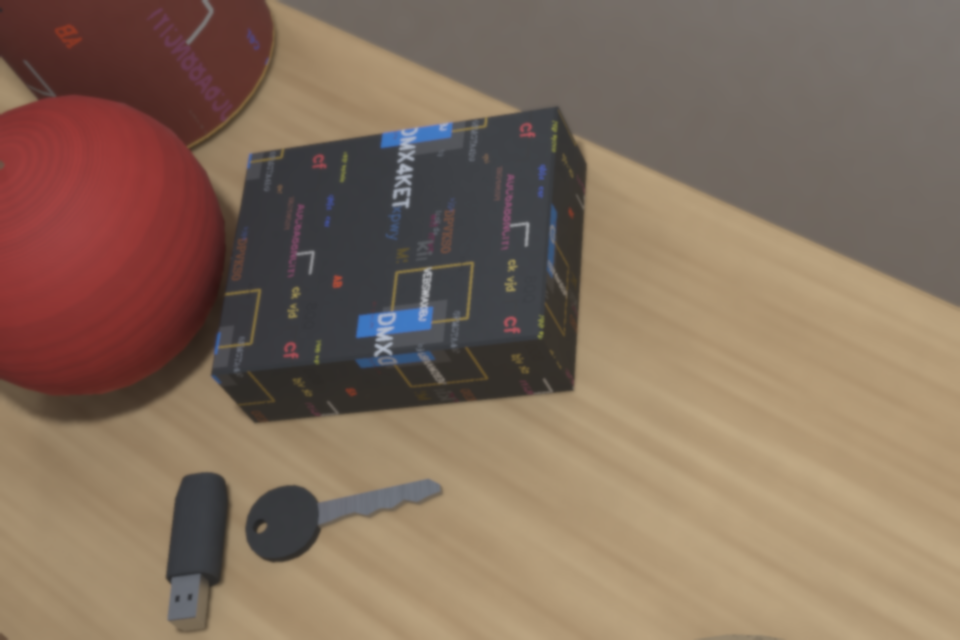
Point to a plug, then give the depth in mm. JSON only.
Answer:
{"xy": [196, 547], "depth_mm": 467}

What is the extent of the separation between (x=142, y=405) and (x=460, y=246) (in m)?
0.108

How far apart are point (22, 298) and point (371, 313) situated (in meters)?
0.087

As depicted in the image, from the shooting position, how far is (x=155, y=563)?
1.581 feet

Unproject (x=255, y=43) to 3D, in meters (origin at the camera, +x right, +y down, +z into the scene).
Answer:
(-0.067, -0.083, 0.551)

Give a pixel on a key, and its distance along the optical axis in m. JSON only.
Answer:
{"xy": [308, 515], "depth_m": 0.470}

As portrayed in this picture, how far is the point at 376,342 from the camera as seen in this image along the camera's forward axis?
0.459 m

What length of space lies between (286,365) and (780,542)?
131mm

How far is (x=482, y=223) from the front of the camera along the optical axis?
0.467 metres

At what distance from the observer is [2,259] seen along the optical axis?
0.460 meters

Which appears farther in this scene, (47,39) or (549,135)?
(47,39)

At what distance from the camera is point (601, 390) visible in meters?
0.463

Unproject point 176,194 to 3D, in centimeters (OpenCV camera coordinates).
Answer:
(-7.9, -3.2, 47.6)

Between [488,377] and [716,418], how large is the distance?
0.191ft

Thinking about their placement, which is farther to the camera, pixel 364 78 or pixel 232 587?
pixel 364 78

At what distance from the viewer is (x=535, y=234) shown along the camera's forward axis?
1.509 ft

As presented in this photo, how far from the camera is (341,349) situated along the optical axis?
0.462m

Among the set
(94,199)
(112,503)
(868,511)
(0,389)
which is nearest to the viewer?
(868,511)

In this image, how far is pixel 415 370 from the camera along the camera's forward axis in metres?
0.462
